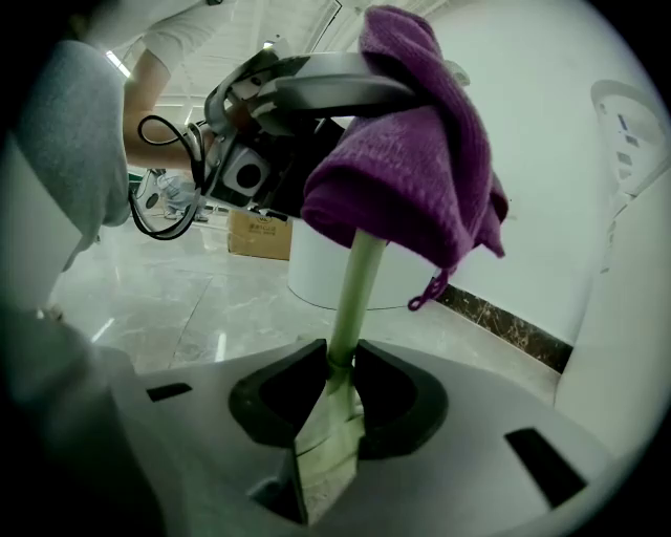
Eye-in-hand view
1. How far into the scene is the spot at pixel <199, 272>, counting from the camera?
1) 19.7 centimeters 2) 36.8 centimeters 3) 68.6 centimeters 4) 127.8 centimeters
2)
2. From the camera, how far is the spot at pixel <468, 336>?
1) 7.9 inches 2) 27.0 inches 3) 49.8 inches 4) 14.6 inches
4)
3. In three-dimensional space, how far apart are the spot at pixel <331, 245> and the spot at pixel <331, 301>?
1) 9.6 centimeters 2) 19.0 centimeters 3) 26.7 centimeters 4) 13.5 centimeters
4)
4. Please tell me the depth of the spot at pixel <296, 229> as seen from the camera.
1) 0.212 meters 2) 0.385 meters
2)
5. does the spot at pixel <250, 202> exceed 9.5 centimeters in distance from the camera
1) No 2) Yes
2)
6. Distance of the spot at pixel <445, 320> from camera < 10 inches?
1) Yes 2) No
2)
